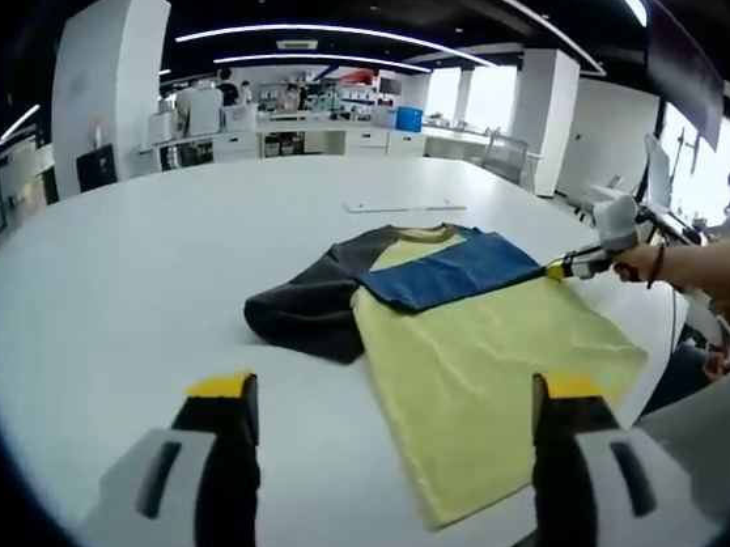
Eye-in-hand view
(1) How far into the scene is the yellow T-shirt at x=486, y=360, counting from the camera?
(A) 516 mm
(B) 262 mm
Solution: (B) 262 mm
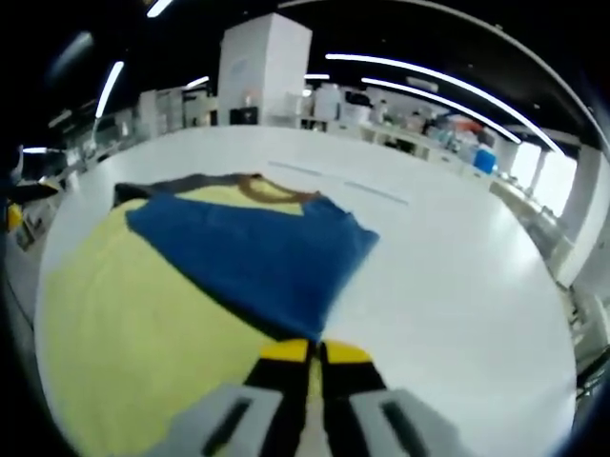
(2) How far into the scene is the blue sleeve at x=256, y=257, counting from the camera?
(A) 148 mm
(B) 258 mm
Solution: (A) 148 mm
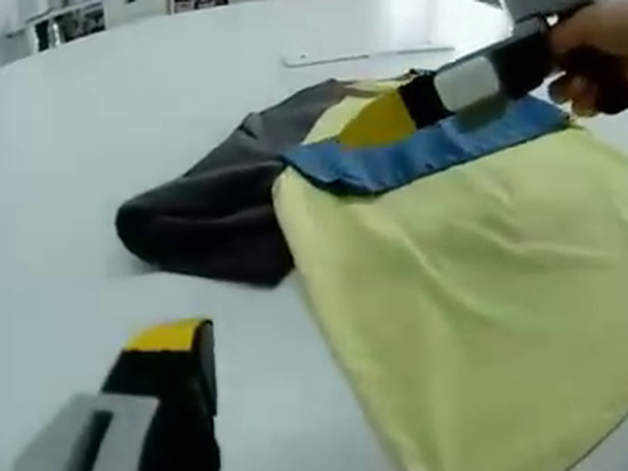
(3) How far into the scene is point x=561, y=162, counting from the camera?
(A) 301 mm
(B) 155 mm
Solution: (A) 301 mm
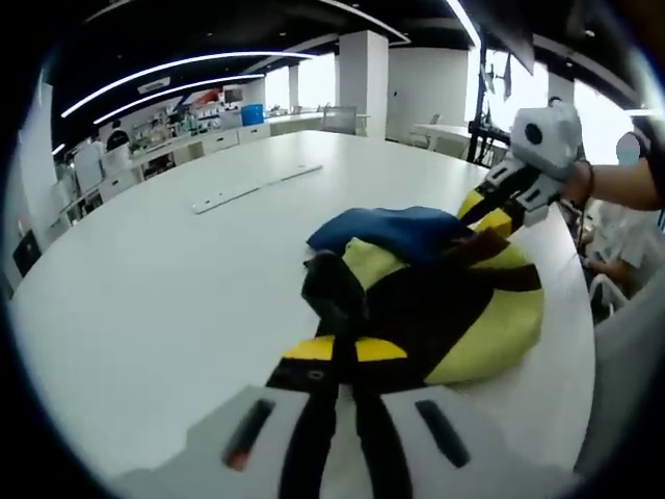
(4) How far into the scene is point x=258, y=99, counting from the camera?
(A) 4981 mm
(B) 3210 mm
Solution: (A) 4981 mm
